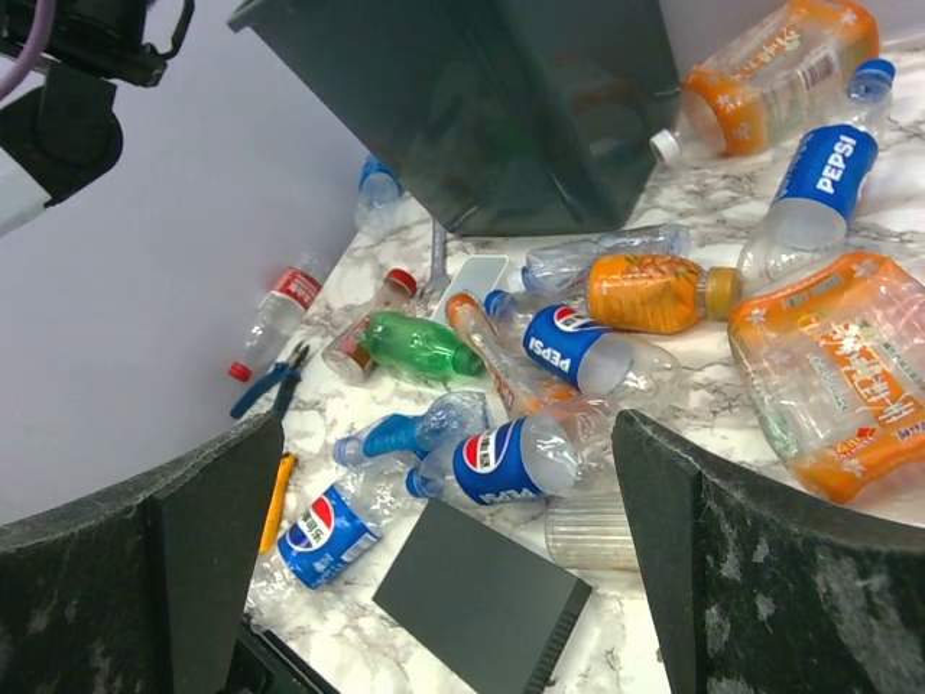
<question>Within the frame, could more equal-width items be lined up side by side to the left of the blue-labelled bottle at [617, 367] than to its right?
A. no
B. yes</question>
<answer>B</answer>
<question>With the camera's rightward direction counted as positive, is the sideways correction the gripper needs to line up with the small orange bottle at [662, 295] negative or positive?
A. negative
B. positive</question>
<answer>B</answer>
